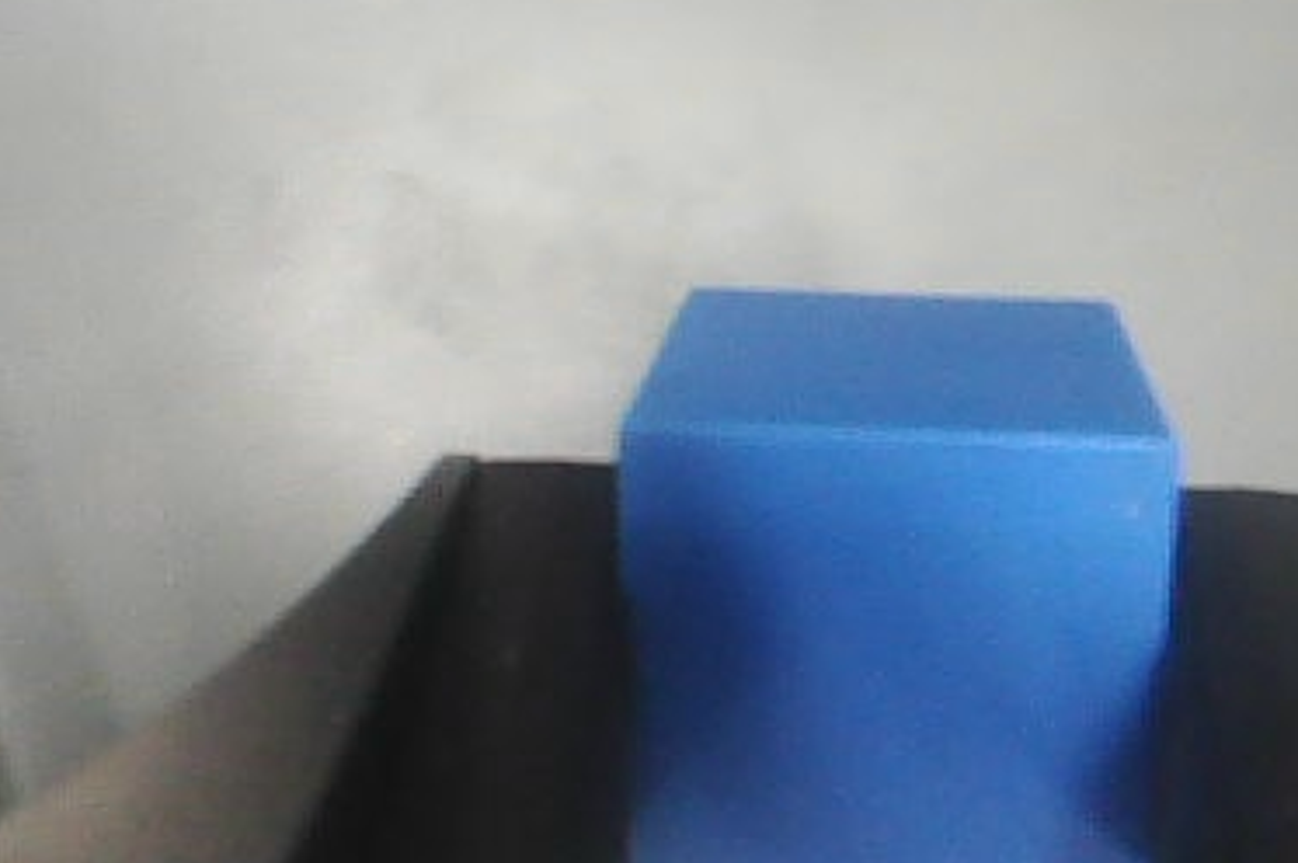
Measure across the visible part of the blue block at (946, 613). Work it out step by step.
Real size ≈ 3.2 cm
Edge pixels: (630, 603), (1162, 621)
Size in pixels = √((1162 − 630)² + (621 − 603)²) = 532 px
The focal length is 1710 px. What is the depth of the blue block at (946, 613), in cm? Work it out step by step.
Distance from the camera = focal length × real size ÷ size in pixels = 1710 × 3.2 ÷ 532 = 10.3 cm
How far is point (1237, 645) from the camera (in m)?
0.096
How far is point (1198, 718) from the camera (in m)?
0.094
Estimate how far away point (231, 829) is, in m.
0.071
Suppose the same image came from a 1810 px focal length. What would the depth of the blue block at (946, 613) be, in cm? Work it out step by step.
Distance from the camera = focal length × real size ÷ size in pixels = 1810 × 3.2 ÷ 532 = 10.9 cm
